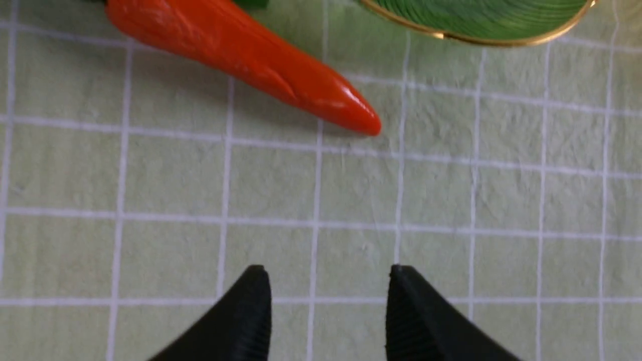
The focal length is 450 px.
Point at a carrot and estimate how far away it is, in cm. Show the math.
Pixel: (201, 29)
Endpoints: (238, 79), (261, 24)
Size in the image = √((261 − 238)² + (79 − 24)²) = 60 px
True size ≈ 2.7 cm
Distance = focal length × true size / size in the image = 450 × 2.7 / 60 = 20.2 cm
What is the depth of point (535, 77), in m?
0.281
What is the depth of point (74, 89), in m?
0.208
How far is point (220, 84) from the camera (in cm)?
22.7
